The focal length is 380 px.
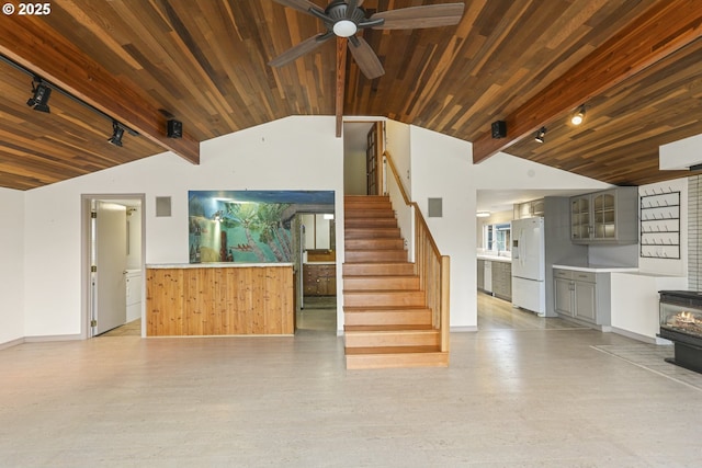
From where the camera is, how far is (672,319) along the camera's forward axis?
4.27 metres

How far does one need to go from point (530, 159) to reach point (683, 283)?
2.49 metres

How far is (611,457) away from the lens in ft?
7.85

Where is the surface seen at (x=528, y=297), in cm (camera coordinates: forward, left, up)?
(693, -327, -117)

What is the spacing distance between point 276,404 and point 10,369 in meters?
3.22

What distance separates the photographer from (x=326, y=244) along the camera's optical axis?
8961mm

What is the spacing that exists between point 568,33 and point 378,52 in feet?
5.30

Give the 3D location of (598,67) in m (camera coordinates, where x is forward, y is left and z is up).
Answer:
(3.02, -1.99, 1.34)

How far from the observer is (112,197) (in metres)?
5.51

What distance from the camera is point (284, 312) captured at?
5531 mm

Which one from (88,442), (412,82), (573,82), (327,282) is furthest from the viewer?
(327,282)

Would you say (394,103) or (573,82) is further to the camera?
(394,103)

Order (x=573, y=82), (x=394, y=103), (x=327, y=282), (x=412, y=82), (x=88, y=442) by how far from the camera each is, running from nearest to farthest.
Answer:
1. (x=88, y=442)
2. (x=573, y=82)
3. (x=412, y=82)
4. (x=394, y=103)
5. (x=327, y=282)

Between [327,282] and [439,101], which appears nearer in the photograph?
[439,101]

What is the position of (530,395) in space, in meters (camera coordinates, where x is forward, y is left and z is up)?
(3.33, -1.59, -1.43)

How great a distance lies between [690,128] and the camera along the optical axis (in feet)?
12.5

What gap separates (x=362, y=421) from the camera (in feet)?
9.46

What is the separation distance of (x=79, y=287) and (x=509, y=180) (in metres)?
6.52

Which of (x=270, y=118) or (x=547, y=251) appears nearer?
(x=270, y=118)

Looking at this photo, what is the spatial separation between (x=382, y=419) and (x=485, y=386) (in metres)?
1.21

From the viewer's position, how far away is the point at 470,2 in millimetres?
2691

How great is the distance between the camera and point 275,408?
311 cm

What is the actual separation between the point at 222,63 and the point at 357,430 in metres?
3.40
